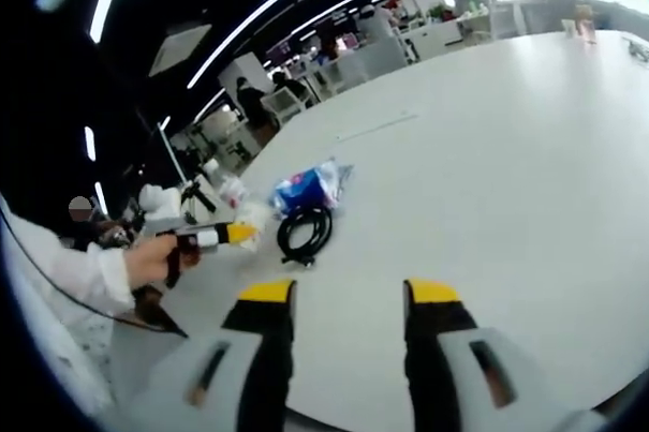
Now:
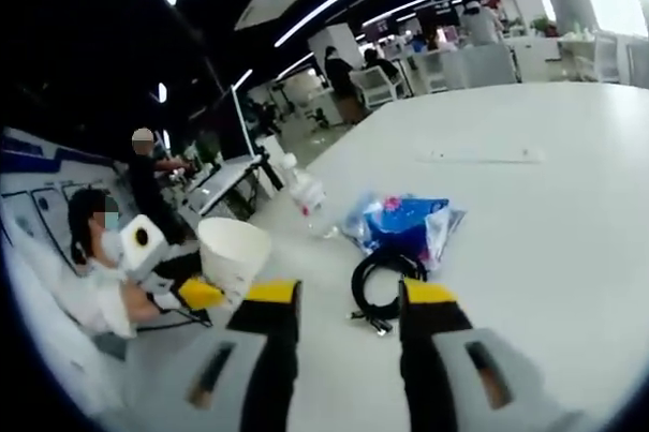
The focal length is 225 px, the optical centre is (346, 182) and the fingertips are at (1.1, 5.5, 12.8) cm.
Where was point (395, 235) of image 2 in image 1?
[301, 194]
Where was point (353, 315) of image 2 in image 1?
[283, 260]
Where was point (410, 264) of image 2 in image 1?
[317, 212]
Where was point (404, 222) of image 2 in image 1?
[306, 182]
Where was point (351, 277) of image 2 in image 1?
[278, 239]
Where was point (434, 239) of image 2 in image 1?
[328, 183]
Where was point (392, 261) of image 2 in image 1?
[305, 217]
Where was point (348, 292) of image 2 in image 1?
[277, 249]
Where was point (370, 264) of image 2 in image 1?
[289, 224]
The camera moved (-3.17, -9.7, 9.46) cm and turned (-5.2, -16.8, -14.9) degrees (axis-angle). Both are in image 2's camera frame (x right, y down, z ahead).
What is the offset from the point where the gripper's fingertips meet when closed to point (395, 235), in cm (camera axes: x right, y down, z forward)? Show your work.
In image 1: (301, 194)
Lens distortion: small
With the camera's turn undone = (301, 194) rotated by (5.2, 16.8, 14.9) degrees = (368, 170)
Shift in y = 170 - 235 = -65 px
Pixels from centre = 170 - 182 = -12 px
Depth = (focal length × move down - pixels from centre × move ahead) / shift = (225 × (-9.7) - (-12) × 9.46) / (-65) = (-2182.5 - (-113.52)) / (-65) = -2068.98 / (-65) = 31.8 cm
Right of the camera ≈ 7.2 cm
Down from the camera ≈ 7.7 cm
From the fingertips = (right, down, depth) - fingertips = (7.2, 7.7, 31.8) - (1.1, 5.5, 12.8) = (6.1, 2.2, 19.0) cm
Between the fingers? no
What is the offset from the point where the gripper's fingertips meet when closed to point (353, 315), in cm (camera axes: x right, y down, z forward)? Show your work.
In image 1: (283, 260)
Lens distortion: too large to triangulate
Depth ≈ 24.8 cm
Right of the camera ≈ 0.9 cm
Down from the camera ≈ 16.8 cm
From the fingertips = (right, down, depth) - fingertips = (0.9, 16.8, 24.8) - (1.1, 5.5, 12.8) = (-0.2, 11.3, 12.0) cm
Between the fingers? no
